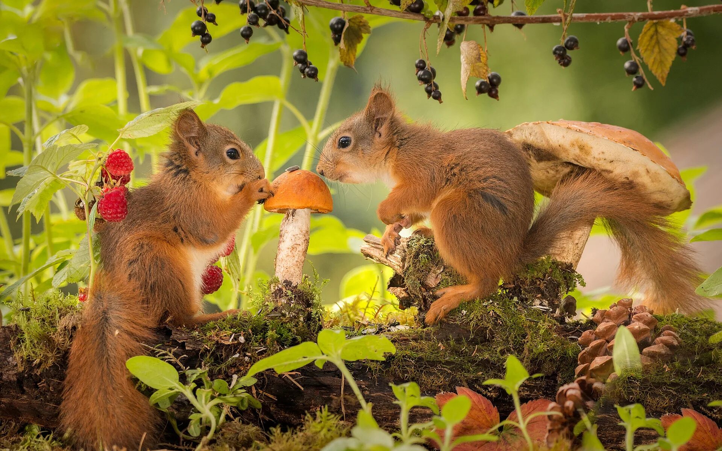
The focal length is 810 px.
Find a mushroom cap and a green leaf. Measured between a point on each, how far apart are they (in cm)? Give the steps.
Mushroom cap: at (600, 156), depth ≈ 52.1 cm
Green leaf: at (243, 94), depth ≈ 65.4 cm
Gap across the image ≈ 25.8 cm
Depth gap = 65.4 − 52.1 = 13.3 cm
Distance = √(gap across the image² + depth gap²) = √(25.8² + 13.3²) = 29.0 cm
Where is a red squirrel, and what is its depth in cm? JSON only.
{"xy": [498, 207], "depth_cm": 52.4}
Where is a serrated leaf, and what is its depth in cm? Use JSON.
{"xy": [153, 120], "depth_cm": 47.0}
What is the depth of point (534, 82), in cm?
93.0
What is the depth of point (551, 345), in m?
0.490
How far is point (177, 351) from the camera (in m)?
0.464
